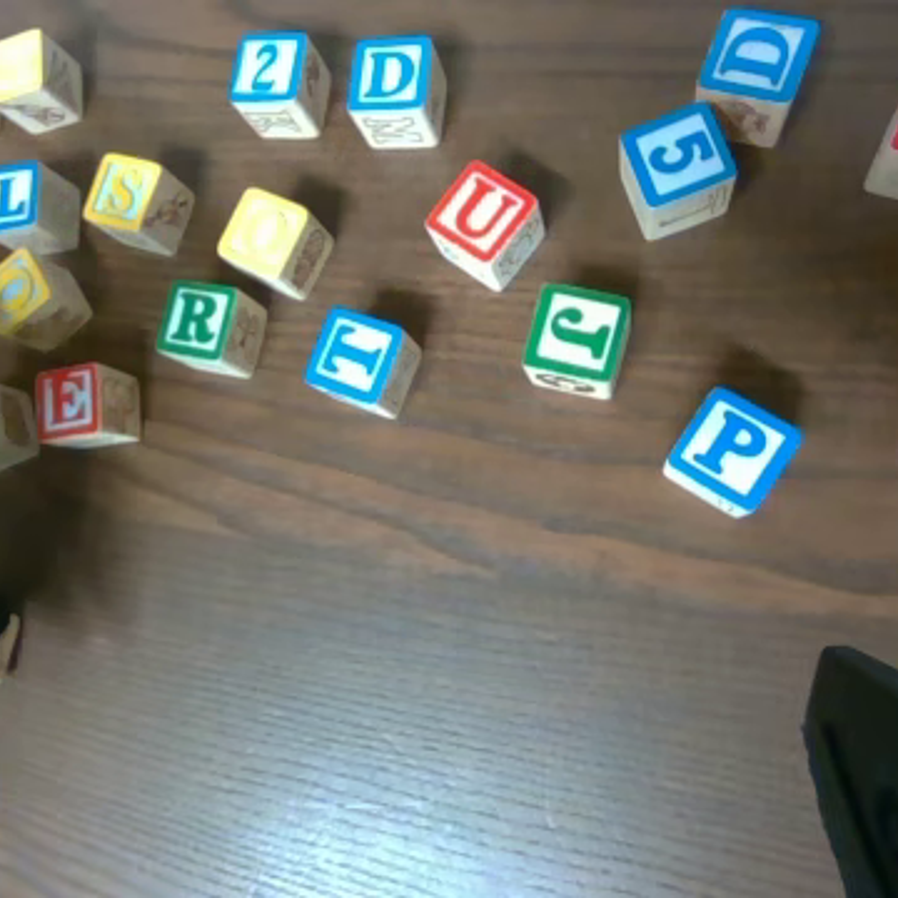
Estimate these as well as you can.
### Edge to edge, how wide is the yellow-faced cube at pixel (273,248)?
Approx. 3.9 centimeters.

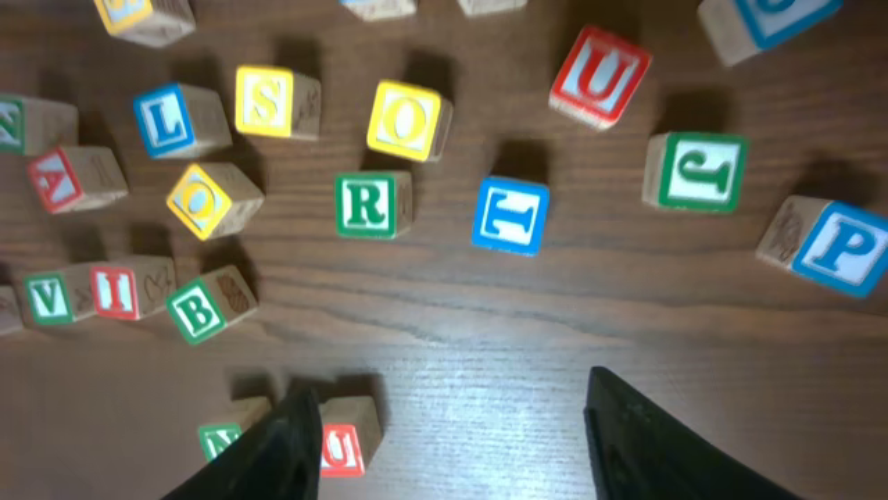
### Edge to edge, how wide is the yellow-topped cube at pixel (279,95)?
Approx. 3.9 centimeters.

